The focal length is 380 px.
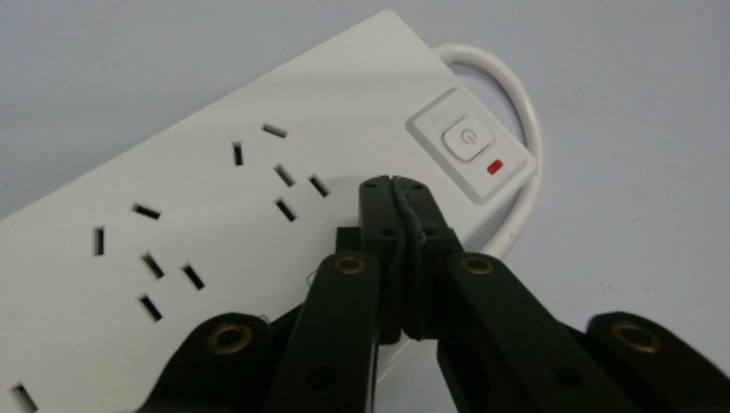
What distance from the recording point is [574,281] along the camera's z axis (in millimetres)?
148

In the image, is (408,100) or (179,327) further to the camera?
(408,100)

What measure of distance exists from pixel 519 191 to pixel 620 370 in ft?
0.351

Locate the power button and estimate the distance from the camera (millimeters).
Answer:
(465, 136), 129 millimeters

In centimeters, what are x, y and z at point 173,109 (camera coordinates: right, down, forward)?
(-7.3, -3.7, 14.2)

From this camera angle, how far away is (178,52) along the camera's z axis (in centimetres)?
15.0

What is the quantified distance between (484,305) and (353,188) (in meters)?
0.064

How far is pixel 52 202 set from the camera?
0.332 feet

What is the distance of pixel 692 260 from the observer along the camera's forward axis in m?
0.162

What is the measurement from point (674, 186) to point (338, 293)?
0.187 meters

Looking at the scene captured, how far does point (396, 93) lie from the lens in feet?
0.436

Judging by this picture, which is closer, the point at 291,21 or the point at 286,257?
the point at 286,257

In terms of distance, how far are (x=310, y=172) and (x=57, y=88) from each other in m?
0.103

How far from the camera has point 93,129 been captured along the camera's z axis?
0.438 feet

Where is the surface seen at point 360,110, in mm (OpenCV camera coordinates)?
(-2, -33, 128)

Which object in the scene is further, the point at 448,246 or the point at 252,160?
the point at 252,160

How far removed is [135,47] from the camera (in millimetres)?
147

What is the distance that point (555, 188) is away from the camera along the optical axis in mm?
162
